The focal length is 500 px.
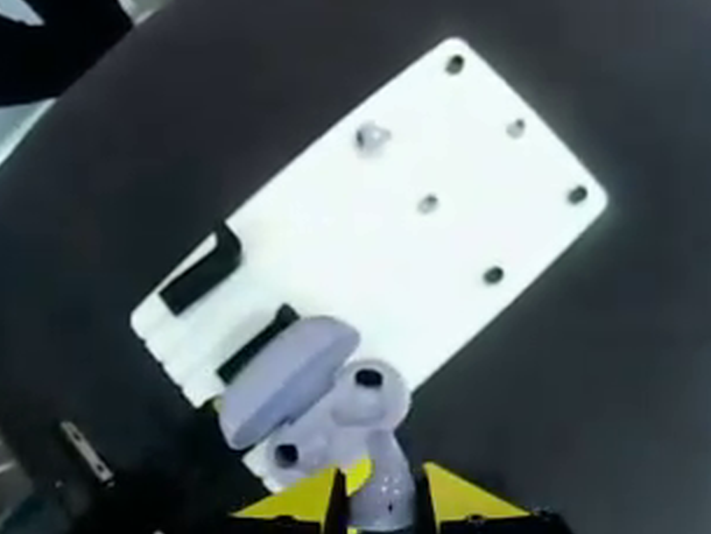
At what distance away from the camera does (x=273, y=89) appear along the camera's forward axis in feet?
1.07

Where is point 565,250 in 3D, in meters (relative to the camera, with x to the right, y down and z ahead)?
(0.136, -0.012, 0.301)

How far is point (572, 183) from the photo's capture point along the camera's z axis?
301mm

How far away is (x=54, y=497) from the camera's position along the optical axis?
303mm

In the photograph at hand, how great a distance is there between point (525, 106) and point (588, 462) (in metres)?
0.25

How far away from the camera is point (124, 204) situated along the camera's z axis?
323mm

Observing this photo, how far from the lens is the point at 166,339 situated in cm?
30.4

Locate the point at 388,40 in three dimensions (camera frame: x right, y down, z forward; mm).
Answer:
(20, -160, 324)

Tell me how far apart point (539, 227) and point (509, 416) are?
0.403 ft

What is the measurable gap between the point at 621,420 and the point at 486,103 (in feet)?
0.77

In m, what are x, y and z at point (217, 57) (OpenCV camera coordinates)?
(-0.103, -0.154, 0.331)

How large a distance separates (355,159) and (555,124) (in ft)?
0.46

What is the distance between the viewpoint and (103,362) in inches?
12.25

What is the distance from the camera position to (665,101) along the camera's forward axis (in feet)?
1.00

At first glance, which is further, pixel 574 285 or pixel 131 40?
pixel 131 40

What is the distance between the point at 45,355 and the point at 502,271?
33.0 cm

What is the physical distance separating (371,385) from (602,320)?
21.8 centimetres

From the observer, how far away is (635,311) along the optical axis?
0.966 ft

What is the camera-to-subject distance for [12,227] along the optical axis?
328 millimetres

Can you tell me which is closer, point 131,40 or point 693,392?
point 693,392
